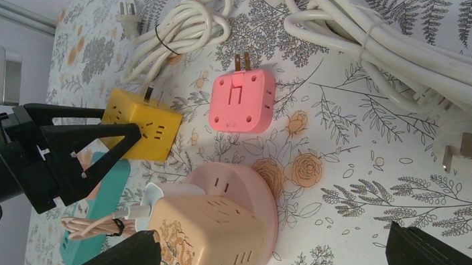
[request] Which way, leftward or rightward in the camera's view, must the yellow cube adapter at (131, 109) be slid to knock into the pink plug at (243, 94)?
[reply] rightward
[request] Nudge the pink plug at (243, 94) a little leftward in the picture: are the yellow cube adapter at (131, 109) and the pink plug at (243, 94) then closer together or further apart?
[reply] closer together
